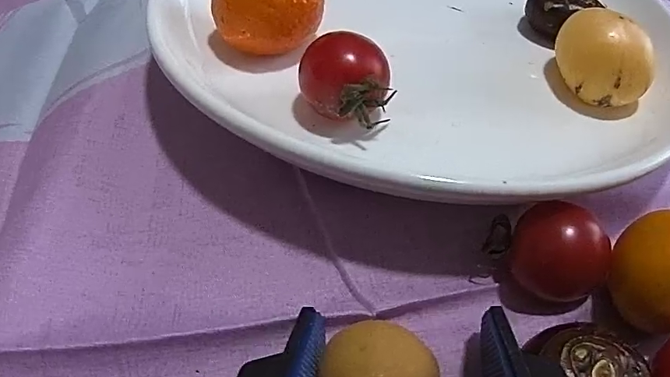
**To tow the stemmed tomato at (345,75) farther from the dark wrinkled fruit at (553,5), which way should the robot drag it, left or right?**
left

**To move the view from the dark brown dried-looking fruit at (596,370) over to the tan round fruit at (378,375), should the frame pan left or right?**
left

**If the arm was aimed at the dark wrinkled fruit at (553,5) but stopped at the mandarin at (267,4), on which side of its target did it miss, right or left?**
left

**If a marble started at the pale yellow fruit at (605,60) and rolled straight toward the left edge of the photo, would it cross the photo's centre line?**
yes

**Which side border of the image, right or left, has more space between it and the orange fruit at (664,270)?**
left

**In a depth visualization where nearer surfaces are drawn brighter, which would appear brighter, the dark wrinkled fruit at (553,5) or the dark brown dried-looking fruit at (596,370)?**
the dark brown dried-looking fruit

